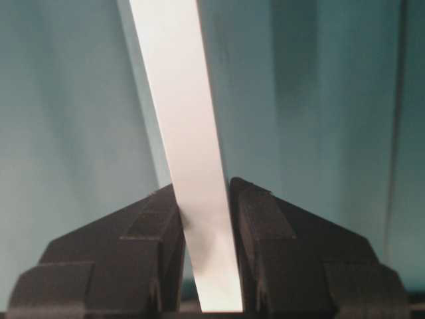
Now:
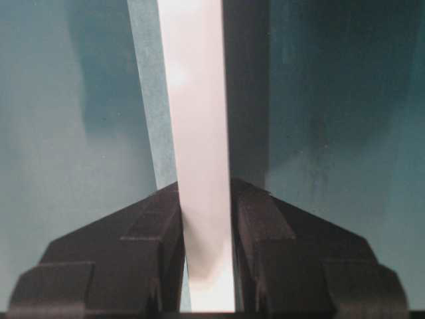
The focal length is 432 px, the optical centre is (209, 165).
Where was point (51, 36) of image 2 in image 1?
out of view
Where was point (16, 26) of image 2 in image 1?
out of view
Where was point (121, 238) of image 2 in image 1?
on the gripper
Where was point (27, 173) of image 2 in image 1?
[55, 58]
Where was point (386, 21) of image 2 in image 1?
out of view
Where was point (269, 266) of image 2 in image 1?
on the gripper
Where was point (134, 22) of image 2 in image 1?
out of view
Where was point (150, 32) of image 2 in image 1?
out of view
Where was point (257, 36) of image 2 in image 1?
out of view
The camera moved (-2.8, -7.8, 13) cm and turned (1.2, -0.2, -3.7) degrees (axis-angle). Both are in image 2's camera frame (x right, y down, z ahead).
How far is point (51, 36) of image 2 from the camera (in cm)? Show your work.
In image 1: out of view, so can't triangulate
Depth ~ 15.0 cm
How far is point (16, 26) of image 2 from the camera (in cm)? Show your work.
In image 1: out of view, so can't triangulate
Depth ~ 14.8 cm
